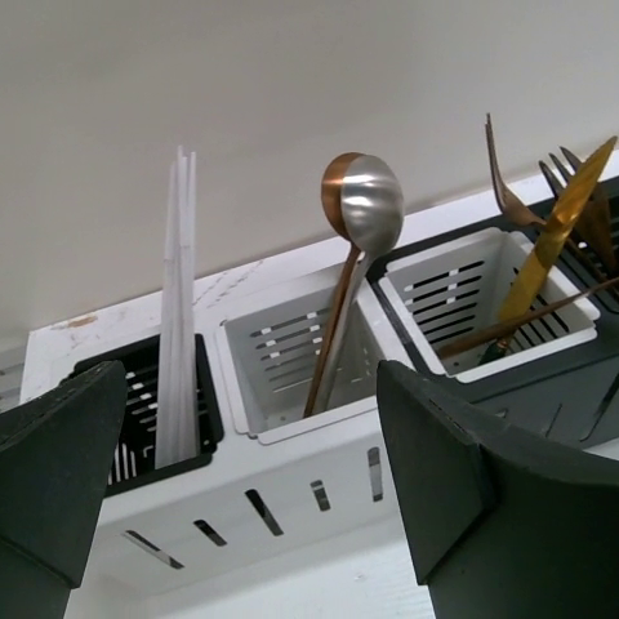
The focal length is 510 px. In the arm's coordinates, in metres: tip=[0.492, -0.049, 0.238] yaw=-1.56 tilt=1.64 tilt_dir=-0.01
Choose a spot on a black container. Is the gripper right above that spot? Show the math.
Black container: pixel (602, 390)
Spot straight below the gripper: (332, 582)
Error right in the picture: about 0.152 m
Error up in the picture: about 0.050 m
Picture right, in the arm's axes = (cos(yaw), sin(yaw)) = (cos(-1.56), sin(-1.56)) = (0.011, -1.000)
Picture up, in the arm's axes = (-sin(yaw), cos(yaw)) = (1.000, 0.011)
Move = error right * picture right + error up * picture up = 0.152 * (0.011, -1.000) + 0.050 * (1.000, 0.011) = (0.052, -0.151) m
Target = tip + move = (0.492, -0.049) + (0.052, -0.151) = (0.544, -0.200) m
Distance to move = sqrt(0.052^2 + (-0.151)^2) = 0.160 m
Lined up (within 0.02 m)? 0.160 >= 0.02, so no
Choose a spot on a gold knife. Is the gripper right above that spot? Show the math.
Gold knife: pixel (530, 277)
Spot straight below the gripper: (332, 582)
Error right in the picture: about 0.131 m
Error up in the picture: about 0.105 m
Picture right, in the arm's axes = (cos(yaw), sin(yaw)) = (cos(-1.56), sin(-1.56)) = (0.011, -1.000)
Picture up, in the arm's axes = (-sin(yaw), cos(yaw)) = (1.000, 0.011)
Move = error right * picture right + error up * picture up = 0.131 * (0.011, -1.000) + 0.105 * (1.000, 0.011) = (0.106, -0.130) m
Target = tip + move = (0.492, -0.049) + (0.106, -0.130) = (0.598, -0.179) m
Distance to move = sqrt(0.106^2 + (-0.130)^2) = 0.168 m
Lined up (within 0.02 m)? 0.168 >= 0.02, so no
